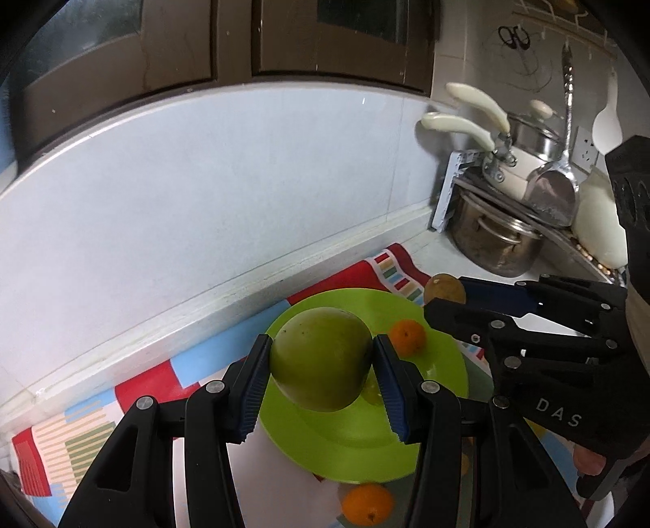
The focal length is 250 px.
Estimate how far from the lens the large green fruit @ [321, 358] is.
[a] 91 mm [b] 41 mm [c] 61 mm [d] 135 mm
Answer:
[a] 91 mm
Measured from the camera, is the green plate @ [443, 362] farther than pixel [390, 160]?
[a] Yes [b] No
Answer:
[b] No
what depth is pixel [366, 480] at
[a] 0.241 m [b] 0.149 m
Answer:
[b] 0.149 m
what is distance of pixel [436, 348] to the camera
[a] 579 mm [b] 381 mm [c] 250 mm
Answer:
[c] 250 mm
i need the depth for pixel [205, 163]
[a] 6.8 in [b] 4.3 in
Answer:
[a] 6.8 in
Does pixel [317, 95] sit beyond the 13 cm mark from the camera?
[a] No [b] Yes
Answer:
[b] Yes
